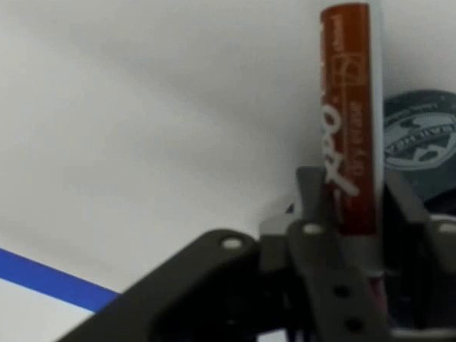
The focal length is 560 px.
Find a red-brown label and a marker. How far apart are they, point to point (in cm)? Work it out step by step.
Red-brown label: at (347, 81), depth ≈ 15.0 cm
Marker: at (350, 16), depth ≈ 15.0 cm
Gap in the image plane ≈ 1.7 cm
Depth gap = 15.0 - 15.0 = 0.0 cm
Total distance = sqrt(gap in the image plane^2 + depth gap^2) = sqrt(1.7^2 + 0.0^2) = 1.7 cm
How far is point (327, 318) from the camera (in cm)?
9.0
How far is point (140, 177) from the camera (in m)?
0.316
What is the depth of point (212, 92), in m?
0.290
